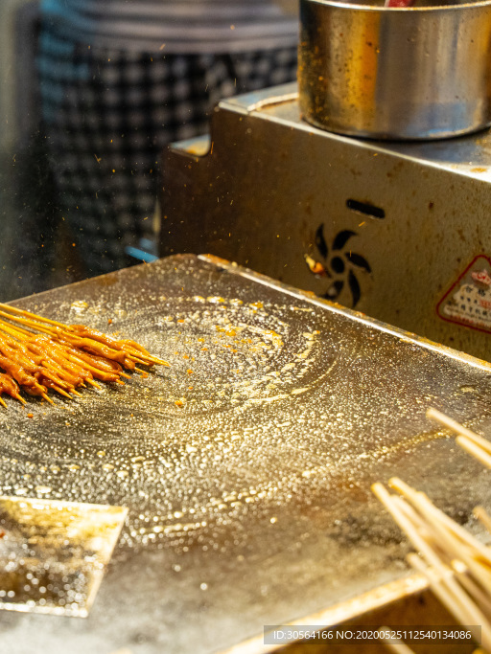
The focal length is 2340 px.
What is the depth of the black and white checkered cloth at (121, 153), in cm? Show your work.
Edges: (37, 68), (296, 68)
True size ≈ 24.8 cm
Size in pixels = 296 - 37 = 259 px
Depth = focal length * true size / size in pixels = 2340 * 24.8 / 259 = 224.1 cm
